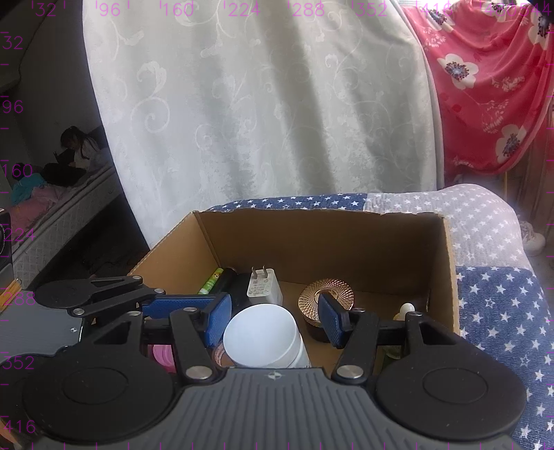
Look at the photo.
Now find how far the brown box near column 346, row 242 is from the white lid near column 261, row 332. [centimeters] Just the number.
14.0
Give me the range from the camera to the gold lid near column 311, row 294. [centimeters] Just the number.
25.0
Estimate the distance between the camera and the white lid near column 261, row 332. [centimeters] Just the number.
15.8
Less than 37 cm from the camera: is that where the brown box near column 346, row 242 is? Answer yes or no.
yes
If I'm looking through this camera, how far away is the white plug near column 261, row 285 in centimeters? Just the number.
27.4
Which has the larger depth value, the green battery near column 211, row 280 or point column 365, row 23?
point column 365, row 23
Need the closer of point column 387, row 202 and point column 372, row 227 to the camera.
point column 372, row 227
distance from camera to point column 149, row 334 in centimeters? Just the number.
8.0
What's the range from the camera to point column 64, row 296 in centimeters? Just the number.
13.2
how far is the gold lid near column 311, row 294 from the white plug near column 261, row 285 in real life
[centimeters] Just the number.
5.6
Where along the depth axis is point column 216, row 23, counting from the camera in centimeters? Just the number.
40.0
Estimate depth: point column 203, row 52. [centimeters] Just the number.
42.5
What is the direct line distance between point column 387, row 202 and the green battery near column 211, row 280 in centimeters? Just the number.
31.5
